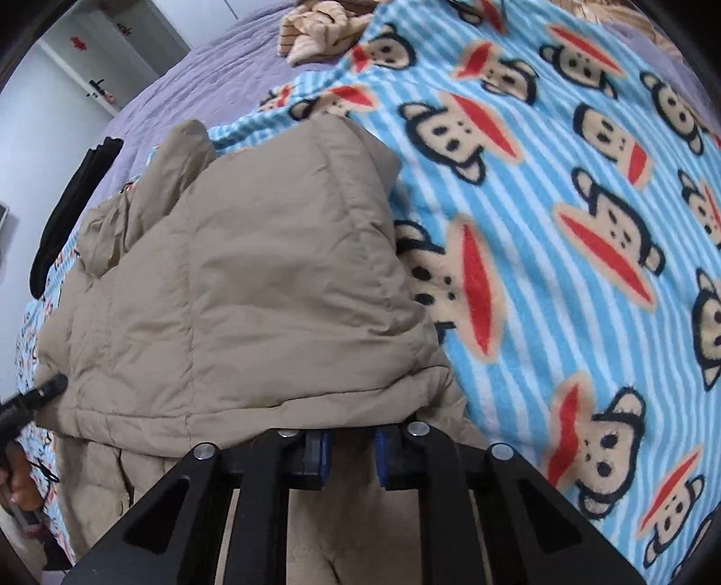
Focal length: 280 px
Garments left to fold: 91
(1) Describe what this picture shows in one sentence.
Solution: A black gripper is at a folded khaki puffer jacket lying on a bed covered with a blue striped blanket printed with monkey faces.
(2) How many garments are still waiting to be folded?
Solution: 91 garments
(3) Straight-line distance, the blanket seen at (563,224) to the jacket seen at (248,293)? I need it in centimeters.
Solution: 16.0 centimetres
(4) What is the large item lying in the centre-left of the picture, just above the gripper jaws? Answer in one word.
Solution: Jacket
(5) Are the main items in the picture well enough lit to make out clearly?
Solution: Yes, the light is even enough to see them clearly, though the corners of the picture are dark.
